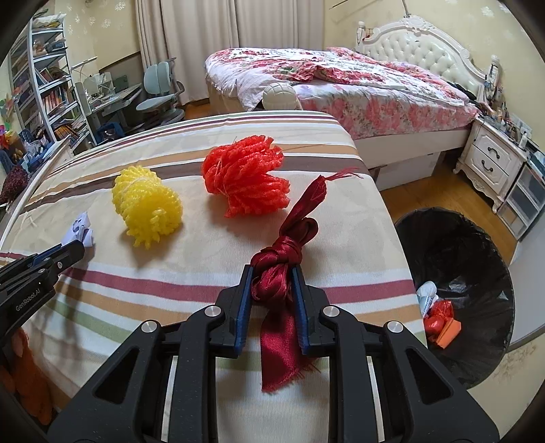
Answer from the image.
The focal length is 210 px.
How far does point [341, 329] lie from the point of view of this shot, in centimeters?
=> 6.6 cm.
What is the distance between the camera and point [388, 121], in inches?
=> 27.0 in.
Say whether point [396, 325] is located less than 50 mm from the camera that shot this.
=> No.
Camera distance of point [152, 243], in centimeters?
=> 15.4 cm.
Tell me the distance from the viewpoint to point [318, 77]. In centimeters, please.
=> 55.2 cm.
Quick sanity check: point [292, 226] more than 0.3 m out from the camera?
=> No.
